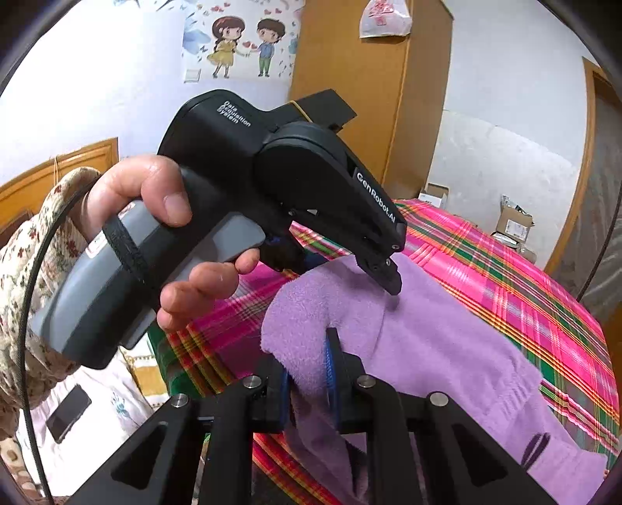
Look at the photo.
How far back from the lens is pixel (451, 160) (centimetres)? Roughly 118.3 centimetres.
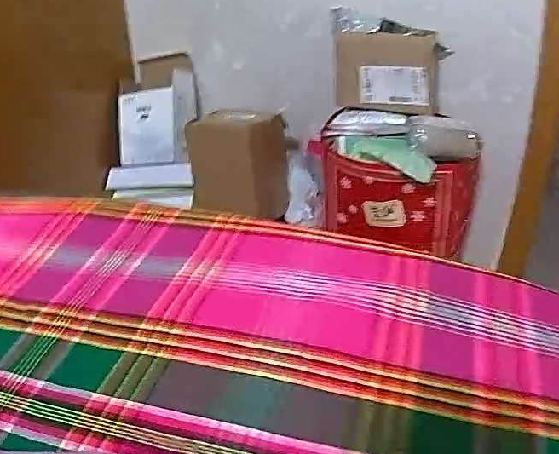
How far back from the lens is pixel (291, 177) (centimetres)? Roughly 118.0 centimetres.
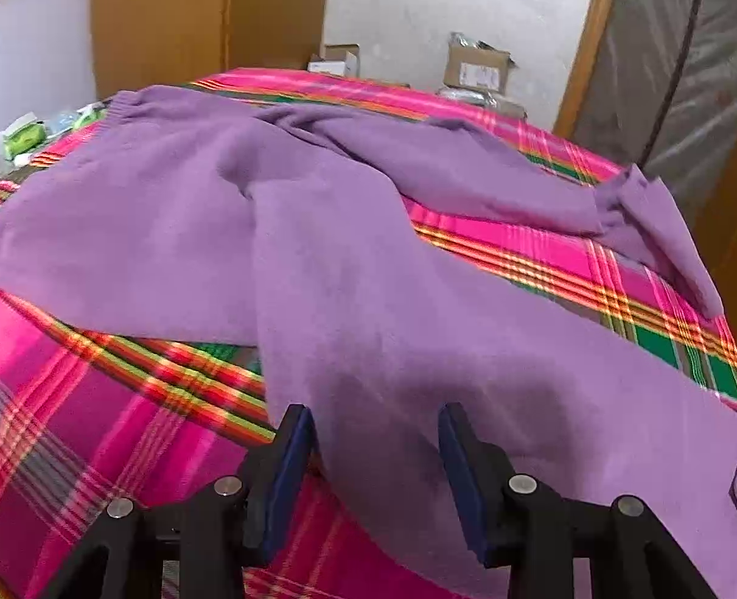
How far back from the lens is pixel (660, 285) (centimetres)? Roughly 24.4 centimetres.
